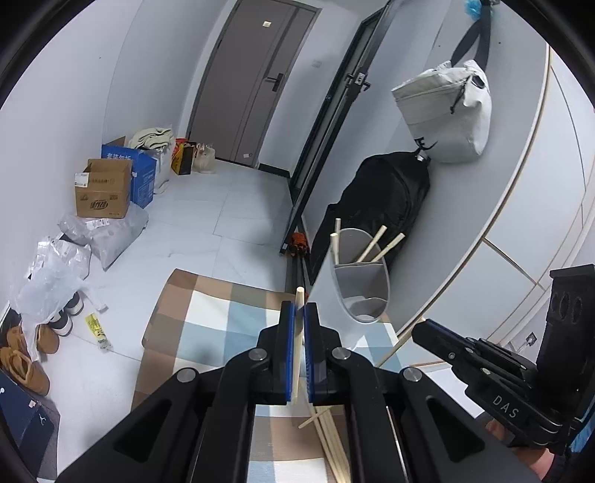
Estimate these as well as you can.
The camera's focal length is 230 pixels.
From this vantage point, how far off is the white bag at (449, 115)? (in inches) Answer in JSON.
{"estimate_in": 12.7}
What distance is the black bag at (386, 200) from the camera at? (in inches) Answer in JSON.
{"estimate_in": 19.2}
closer one? the grey door at (257, 81) / the checked cloth at (208, 315)
Answer in JSON.
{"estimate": "checked cloth"}
What's the distance to point (302, 392) from the camera position? (in inches) Answer in JSON.
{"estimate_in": 10.7}
Report the depth value at point (389, 396). (in inches) Answer in JSON.
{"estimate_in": 2.4}
